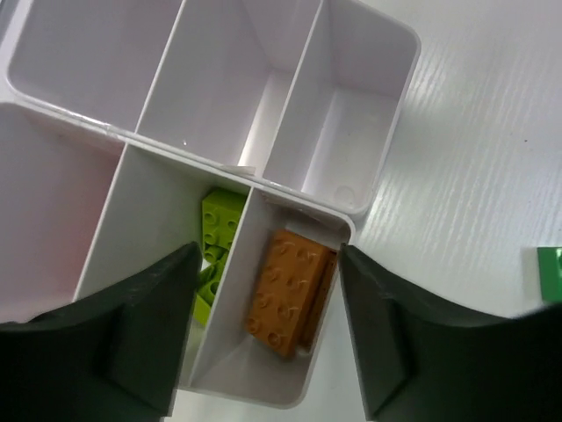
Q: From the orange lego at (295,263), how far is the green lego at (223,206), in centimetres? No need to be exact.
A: 6 centimetres
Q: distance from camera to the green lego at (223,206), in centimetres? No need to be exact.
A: 21 centimetres
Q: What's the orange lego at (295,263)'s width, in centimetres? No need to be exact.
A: 3 centimetres
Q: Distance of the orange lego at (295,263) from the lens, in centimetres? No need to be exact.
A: 19 centimetres
